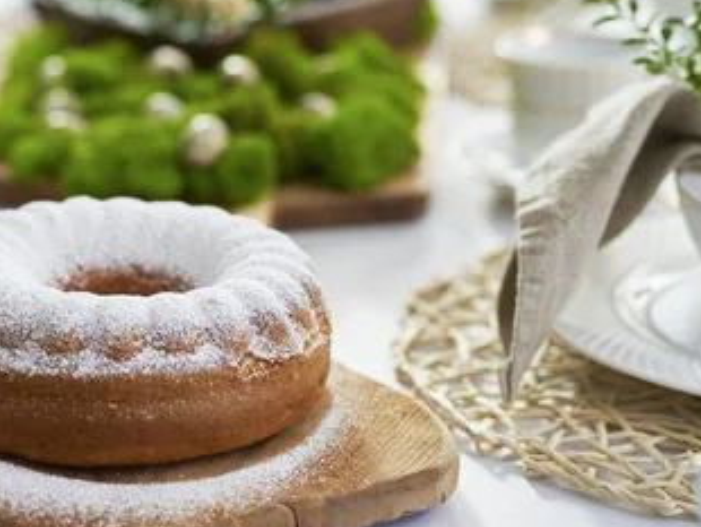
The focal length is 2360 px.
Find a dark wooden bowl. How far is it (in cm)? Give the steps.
Pixel: (301, 16)
Endpoints: (39, 16), (419, 12)
Span in pixels = √((419 - 39)² + (16 - 12)²) = 380 px
True span ≈ 26.0 cm
Distance = focal length · true span / span in pixels = 2360 · 26.0 / 380 = 161.5 cm
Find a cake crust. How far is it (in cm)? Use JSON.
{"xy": [118, 331], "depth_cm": 102.4}
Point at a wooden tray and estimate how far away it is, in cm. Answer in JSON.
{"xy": [141, 503], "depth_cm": 101.0}
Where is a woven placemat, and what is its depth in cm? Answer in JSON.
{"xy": [570, 410], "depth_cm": 111.8}
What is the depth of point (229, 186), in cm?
133.0
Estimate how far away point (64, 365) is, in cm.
102.3
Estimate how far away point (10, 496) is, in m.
1.012
